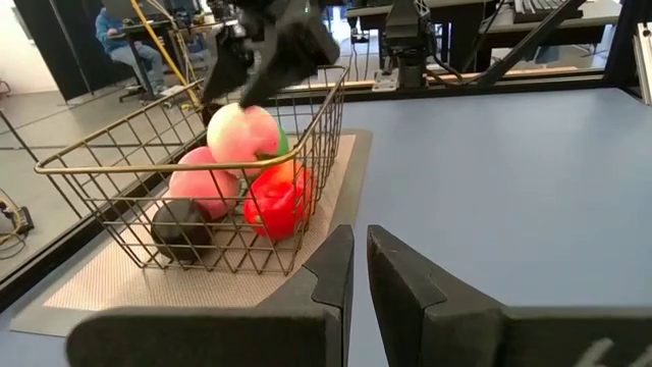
- Does the end effector have to travel left to line up with the pink peach near (242,135)? Return JSON.
- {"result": true}
- How far should I advance the hand so its fingertips are level with the pink peach near (242,135), in mm? Return JSON.
- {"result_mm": 247}
